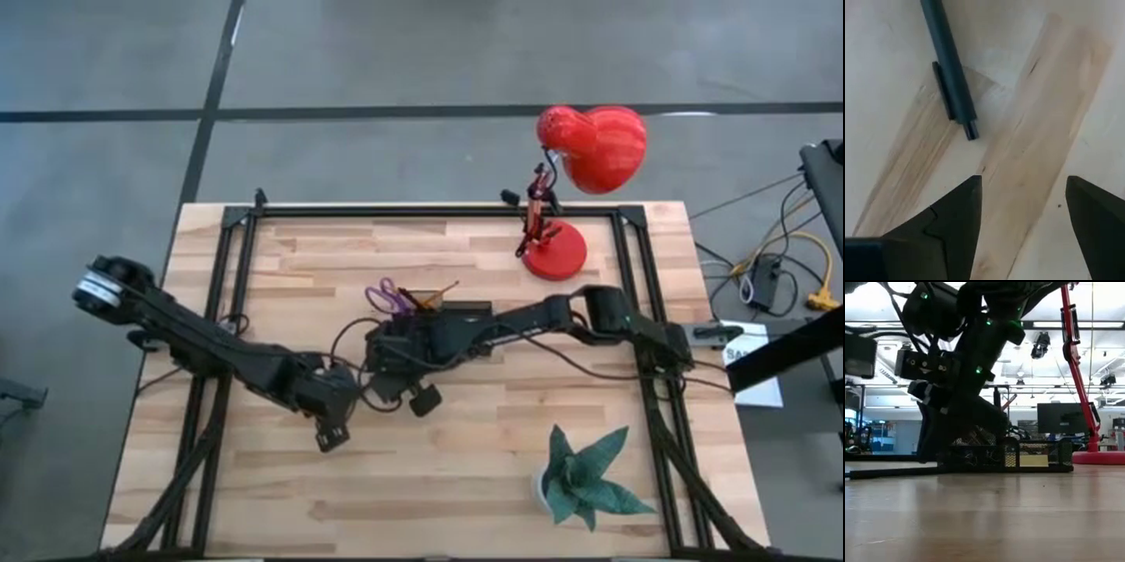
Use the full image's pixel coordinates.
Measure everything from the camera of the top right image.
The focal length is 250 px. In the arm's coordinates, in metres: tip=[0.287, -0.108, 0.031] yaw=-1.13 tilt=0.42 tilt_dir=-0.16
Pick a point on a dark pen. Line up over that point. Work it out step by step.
Dark pen: at (948, 65)
Going straight down, the gripper lands at: (1009, 177)
Error right in the picture ≈ -0.032 m
Error up in the picture ≈ 0.056 m
Picture right, in the arm's axes = (cos(yaw), sin(yaw)) = (cos(-1.13), sin(-1.13)) = (0.427, -0.904)
Picture up, in the arm's axes = (-sin(yaw), cos(yaw)) = (0.904, 0.427)
Move = error right × picture right + error up × picture up = -0.032 × (0.427, -0.904) + 0.056 × (0.904, 0.427) = (0.037, 0.053) m
Goal = tip + move = (0.287, -0.108) + (0.037, 0.053) = (0.324, -0.055) m
Length of the move = √(0.037² + 0.053²) = 0.065 m
Already lined up (within 0.02 m)? 0.065 ≥ 0.02, so no
